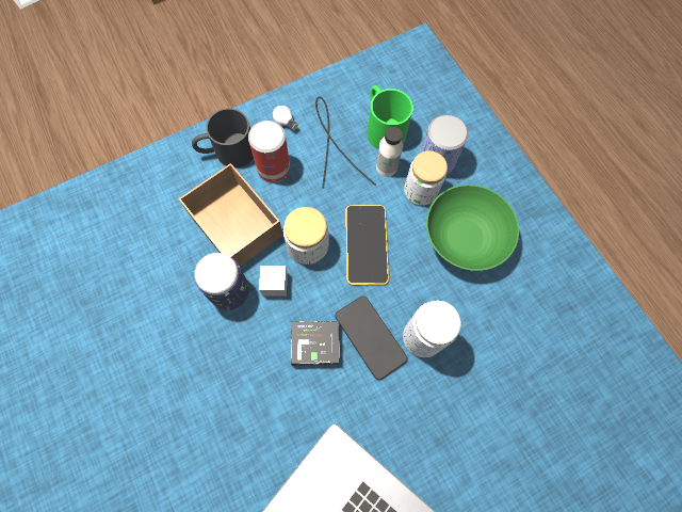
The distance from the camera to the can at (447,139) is 0.904 m.
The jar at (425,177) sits 0.886 m from the camera.
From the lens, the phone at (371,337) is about 0.887 m away.
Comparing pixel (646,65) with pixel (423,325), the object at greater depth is pixel (646,65).
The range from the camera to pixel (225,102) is 1.898 m.
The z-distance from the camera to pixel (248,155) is 0.982 m.
